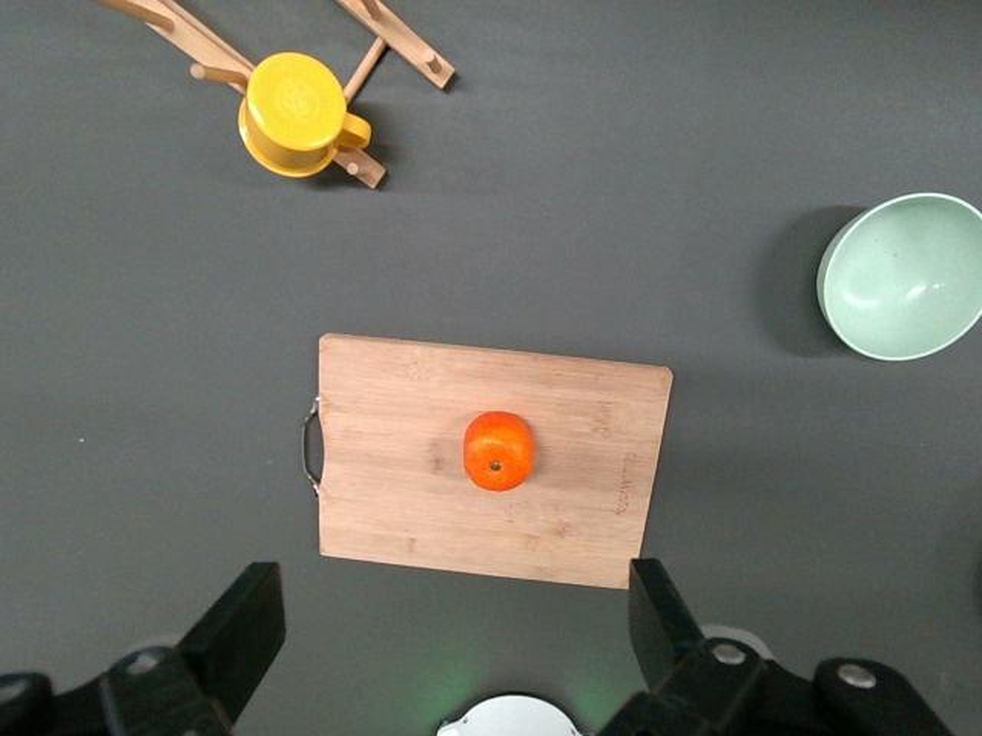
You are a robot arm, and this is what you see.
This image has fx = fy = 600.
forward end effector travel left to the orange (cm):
35.4
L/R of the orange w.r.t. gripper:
right
